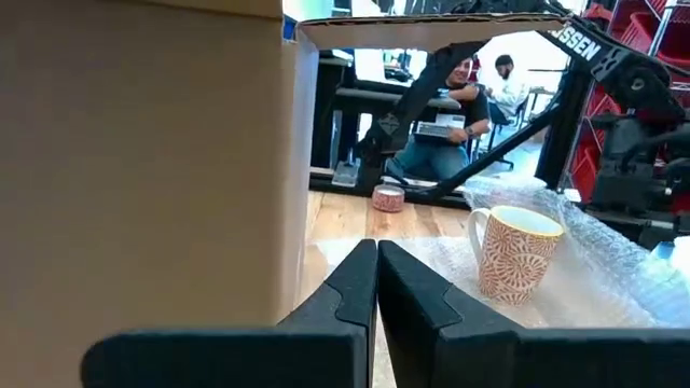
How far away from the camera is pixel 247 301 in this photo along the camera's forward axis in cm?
17.1

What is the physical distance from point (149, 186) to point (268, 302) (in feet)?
0.251

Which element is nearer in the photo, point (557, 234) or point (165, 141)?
point (165, 141)

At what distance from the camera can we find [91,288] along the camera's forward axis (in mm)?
165

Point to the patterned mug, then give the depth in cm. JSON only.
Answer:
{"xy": [514, 253], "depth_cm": 40.3}

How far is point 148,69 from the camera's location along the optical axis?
136 millimetres

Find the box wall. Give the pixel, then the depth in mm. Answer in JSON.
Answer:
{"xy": [141, 162], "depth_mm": 147}

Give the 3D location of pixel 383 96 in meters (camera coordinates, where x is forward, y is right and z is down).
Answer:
(0.962, 0.098, -0.280)

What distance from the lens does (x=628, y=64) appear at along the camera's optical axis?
0.415 metres

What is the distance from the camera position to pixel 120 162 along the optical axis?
14.6 centimetres

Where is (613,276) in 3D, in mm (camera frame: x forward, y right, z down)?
(444, 342, 101)

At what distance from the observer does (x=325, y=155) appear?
1022 mm

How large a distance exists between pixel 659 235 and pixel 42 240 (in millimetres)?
562

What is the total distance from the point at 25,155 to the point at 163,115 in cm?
6.1

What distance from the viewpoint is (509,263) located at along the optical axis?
16.15 inches

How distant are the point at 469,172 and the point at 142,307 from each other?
0.666 meters

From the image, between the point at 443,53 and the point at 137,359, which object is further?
the point at 443,53

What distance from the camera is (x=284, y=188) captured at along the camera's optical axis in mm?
157

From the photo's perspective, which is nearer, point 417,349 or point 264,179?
point 417,349

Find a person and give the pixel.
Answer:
(458, 102)
